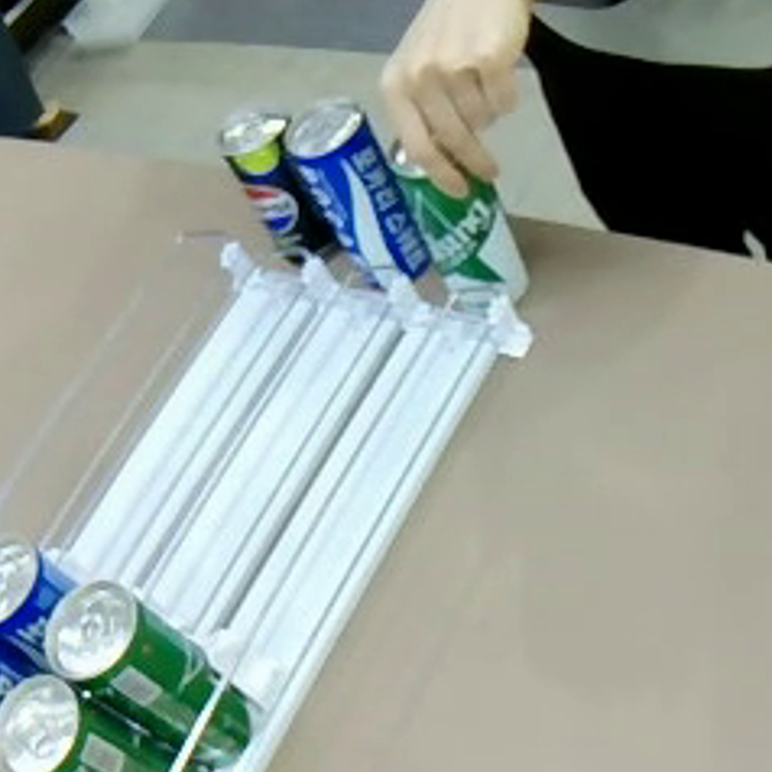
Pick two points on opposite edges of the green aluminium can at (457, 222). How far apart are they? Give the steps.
Actual size: about 4.7 cm
Opposite edges: (427, 236), (497, 204)
Size in pixels = sqrt((497 - 427)^2 + (236 - 204)^2) = 77 px
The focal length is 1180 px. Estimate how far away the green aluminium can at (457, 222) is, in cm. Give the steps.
Distance from the camera = focal length * actual size / size in pixels = 1180 * 4.7 / 77 = 72.0 cm
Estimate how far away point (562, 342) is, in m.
0.724
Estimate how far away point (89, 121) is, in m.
2.653
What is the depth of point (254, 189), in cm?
75.9
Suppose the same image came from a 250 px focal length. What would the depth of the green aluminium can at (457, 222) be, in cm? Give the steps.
Distance from the camera = focal length * actual size / size in pixels = 250 * 4.7 / 77 = 15.3 cm
